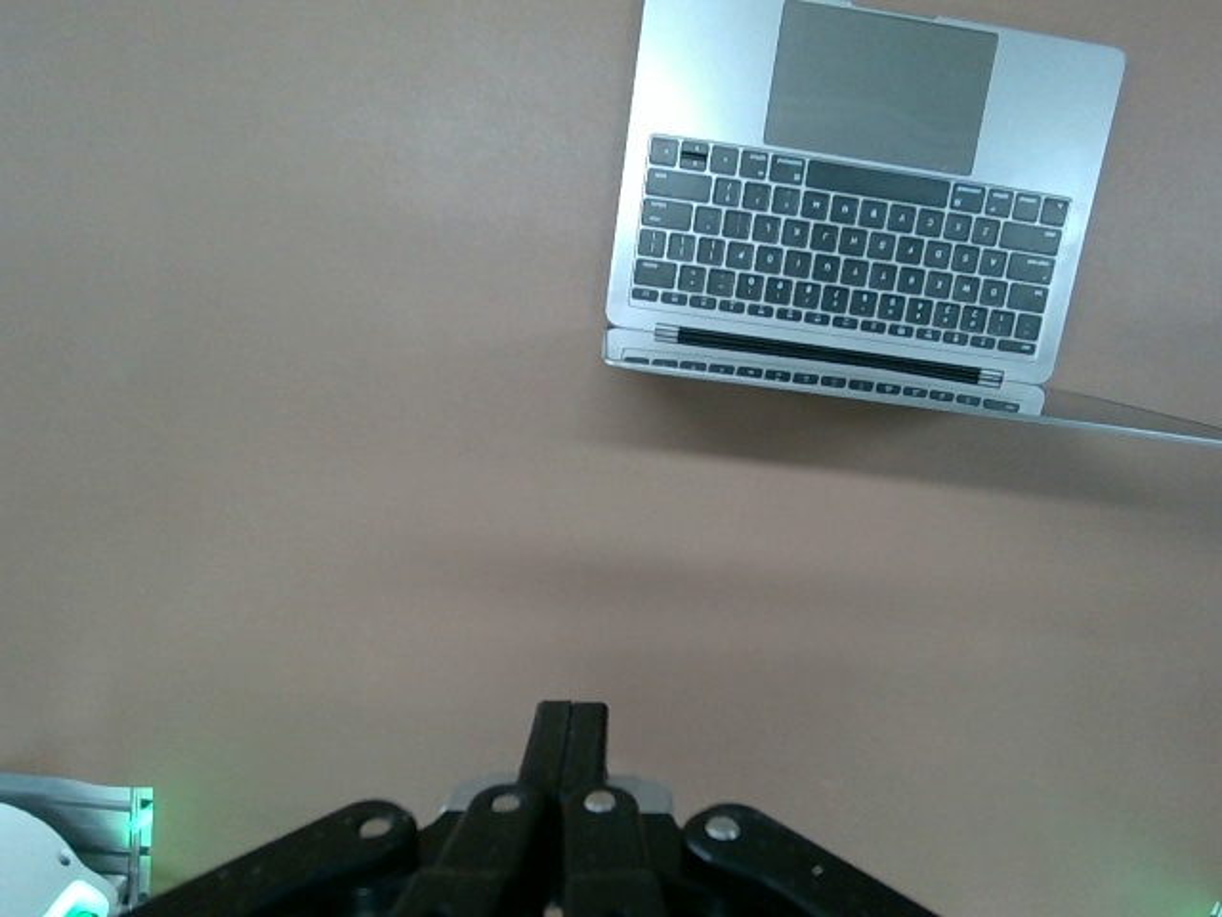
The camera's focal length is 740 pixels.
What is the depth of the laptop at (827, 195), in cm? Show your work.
Actual span ≈ 30.0 cm
Edge pixels: (625, 170), (1085, 229)
Span in pixels = √((1085 − 625)² + (229 − 170)²) = 464 px
Depth = focal length × actual span / span in pixels = 740 × 30.0 / 464 = 47.8 cm
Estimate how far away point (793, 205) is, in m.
0.465
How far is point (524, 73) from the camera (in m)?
0.451
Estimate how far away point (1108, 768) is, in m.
0.553
